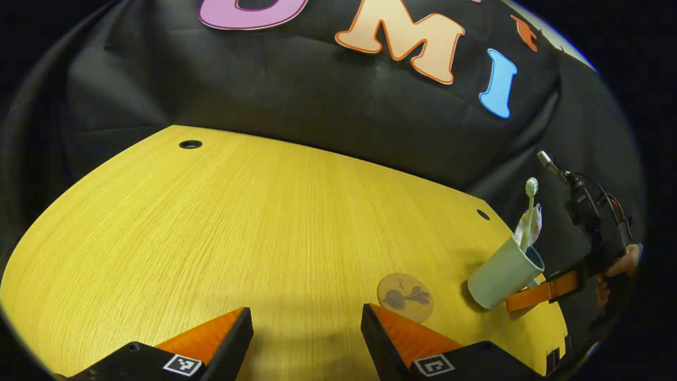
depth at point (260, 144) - 52 centimetres
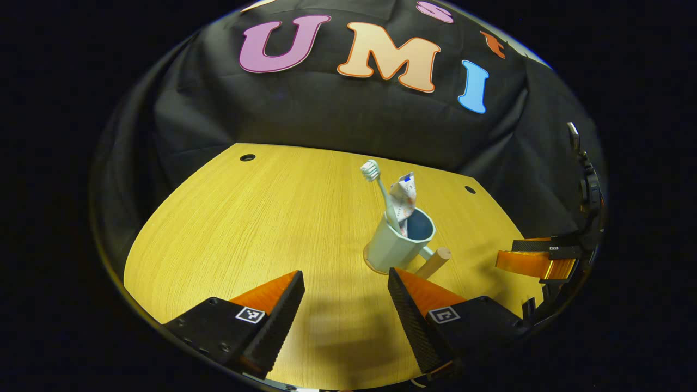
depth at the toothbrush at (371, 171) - 17 centimetres
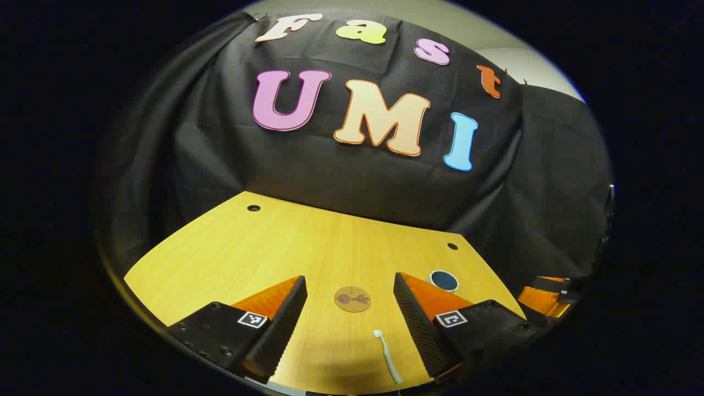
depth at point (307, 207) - 71 centimetres
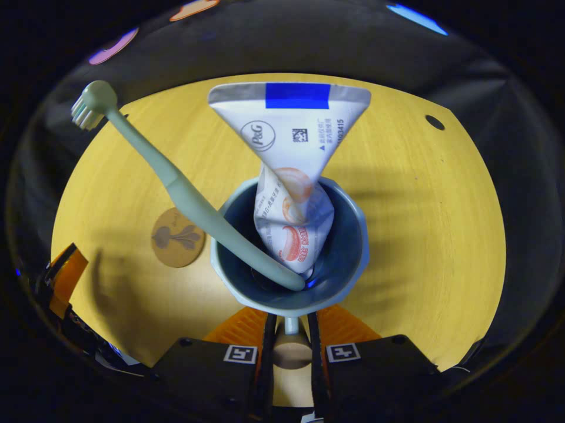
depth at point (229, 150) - 23 centimetres
